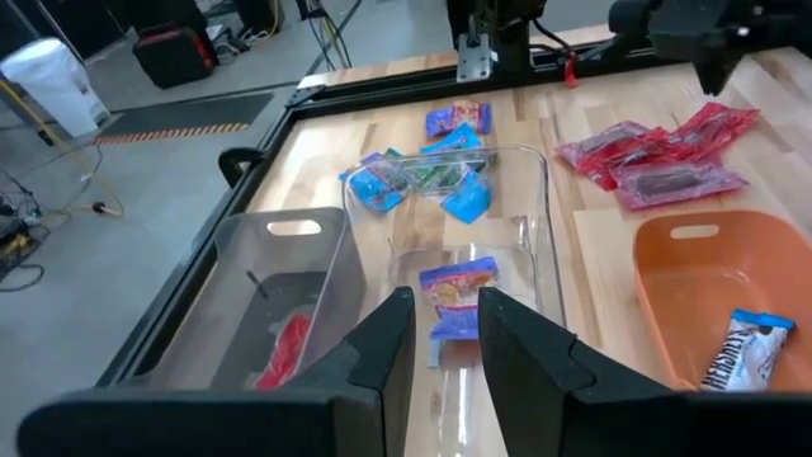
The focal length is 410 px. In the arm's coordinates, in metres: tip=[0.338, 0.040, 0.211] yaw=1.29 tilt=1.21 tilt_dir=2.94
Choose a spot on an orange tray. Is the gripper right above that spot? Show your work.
Orange tray: at (723, 260)
Where the gripper would land: below the image
Offset right in the image: about 0.202 m
Offset up in the image: about 0.159 m
Image right, in the arm's axes = (cos(yaw), sin(yaw)) = (cos(1.29), sin(1.29)) = (0.277, 0.961)
Image up, in the arm's axes = (-sin(yaw), cos(yaw)) = (-0.961, 0.277)
Move = offset right * image right + offset up * image up = 0.202 * (0.277, 0.961) + 0.159 * (-0.961, 0.277) = (-0.097, 0.238) m
Goal = tip + move = (0.338, 0.040) + (-0.097, 0.238) = (0.241, 0.278) m
Distance to move = sqrt((-0.097)^2 + 0.238^2) = 0.257 m
Lined up (within 0.02 m)? 0.257 >= 0.02, so no
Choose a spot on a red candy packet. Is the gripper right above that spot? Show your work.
Red candy packet: at (655, 184)
Where the gripper would land: below the image
Offset right in the image: about 0.198 m
Offset up in the image: about 0.270 m
Image right, in the arm's axes = (cos(yaw), sin(yaw)) = (cos(1.29), sin(1.29)) = (0.277, 0.961)
Image up, in the arm's axes = (-sin(yaw), cos(yaw)) = (-0.961, 0.277)
Move = offset right * image right + offset up * image up = 0.198 * (0.277, 0.961) + 0.270 * (-0.961, 0.277) = (-0.205, 0.265) m
Goal = tip + move = (0.338, 0.040) + (-0.205, 0.265) = (0.133, 0.305) m
Distance to move = sqrt((-0.205)^2 + 0.265^2) = 0.335 m
Lined up (within 0.02 m)? 0.335 >= 0.02, so no
